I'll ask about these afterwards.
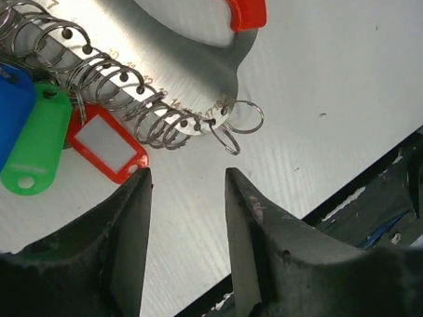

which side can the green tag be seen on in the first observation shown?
left
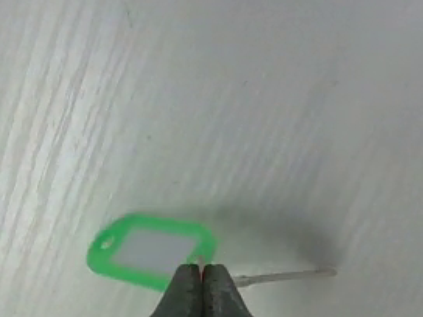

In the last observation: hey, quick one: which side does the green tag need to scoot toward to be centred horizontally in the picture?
right
